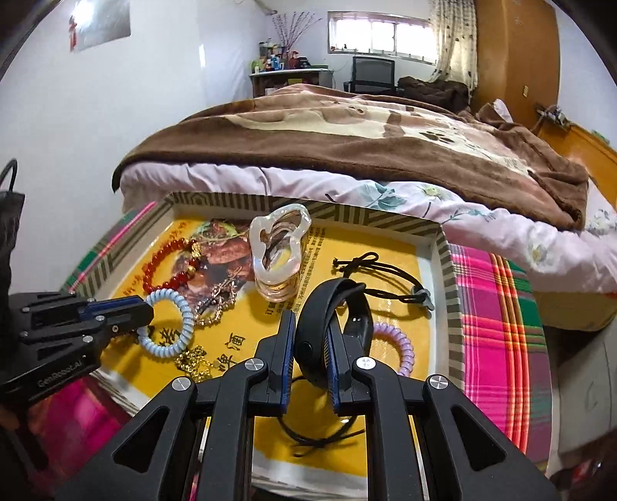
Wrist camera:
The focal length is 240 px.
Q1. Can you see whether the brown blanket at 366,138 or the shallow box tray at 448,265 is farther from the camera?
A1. Farther: the brown blanket

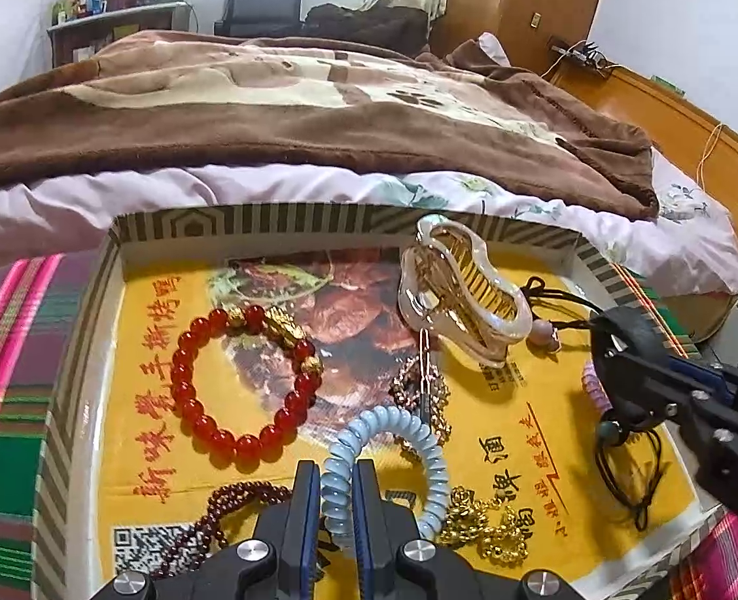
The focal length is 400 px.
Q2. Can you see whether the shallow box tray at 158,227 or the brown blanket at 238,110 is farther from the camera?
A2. Farther: the brown blanket

